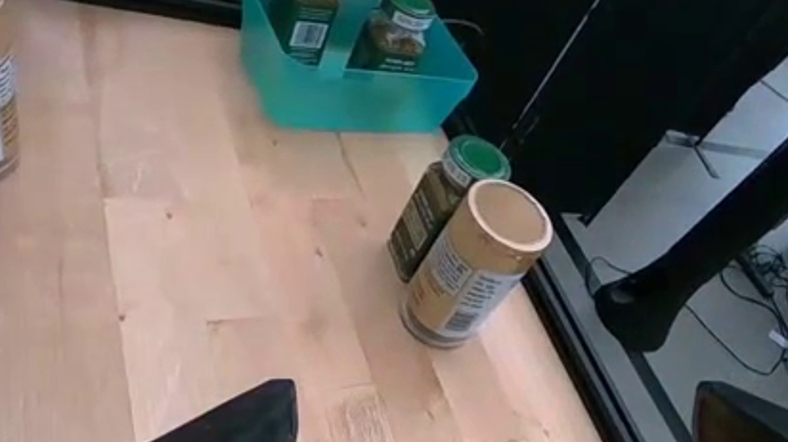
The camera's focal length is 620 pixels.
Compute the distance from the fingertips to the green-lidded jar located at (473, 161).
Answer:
Roughly 0.308 m.
